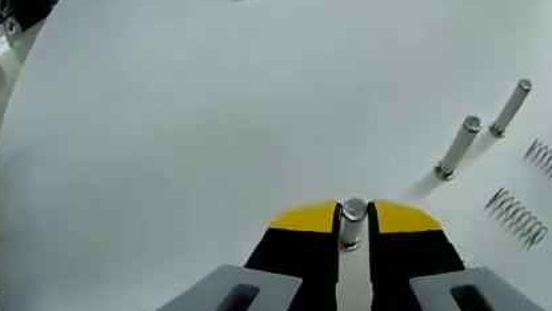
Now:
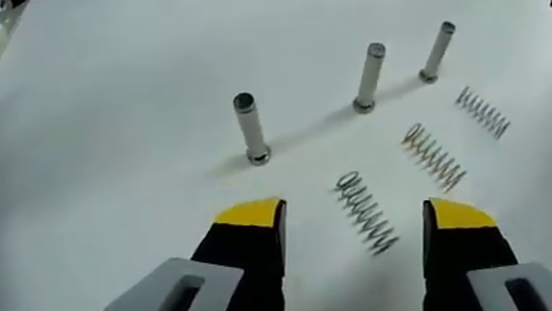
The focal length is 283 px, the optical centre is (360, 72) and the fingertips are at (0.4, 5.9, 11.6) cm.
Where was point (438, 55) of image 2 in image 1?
[511, 112]
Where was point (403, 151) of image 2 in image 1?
[488, 216]
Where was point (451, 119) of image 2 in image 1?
[524, 175]
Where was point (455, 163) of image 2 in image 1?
[535, 221]
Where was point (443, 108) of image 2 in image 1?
[516, 165]
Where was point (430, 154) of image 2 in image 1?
[512, 215]
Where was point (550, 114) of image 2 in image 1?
out of view
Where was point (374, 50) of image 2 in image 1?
[471, 125]
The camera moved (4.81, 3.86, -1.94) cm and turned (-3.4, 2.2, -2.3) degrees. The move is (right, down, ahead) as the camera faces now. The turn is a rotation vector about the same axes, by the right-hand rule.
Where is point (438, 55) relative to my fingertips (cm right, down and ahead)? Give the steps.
In image 1: (511, 112)
Lens distortion: too large to triangulate
Depth: about 22.8 cm
Right of the camera = (x - centre x) * depth / focal length = (438 - 360) * 22.8 / 283 = 6.3 cm
Down from the camera = (y - centre y) * depth / focal length = (55 - 72) * 22.8 / 283 = -1.4 cm
From the fingertips = (right, down, depth) - fingertips = (6.3, -1.4, 22.8) - (0.4, 5.9, 11.6) = (5.9, -7.3, 11.2) cm
Between the fingers? no
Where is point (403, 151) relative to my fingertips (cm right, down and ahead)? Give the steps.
In image 1: (488, 216)
Lens distortion: too large to triangulate
Depth: about 19.3 cm
Right of the camera: about 3.0 cm
Down from the camera: about 5.6 cm
From the fingertips = (right, down, depth) - fingertips = (3.0, 5.6, 19.3) - (0.4, 5.9, 11.6) = (2.6, -0.3, 7.7) cm
Between the fingers? no
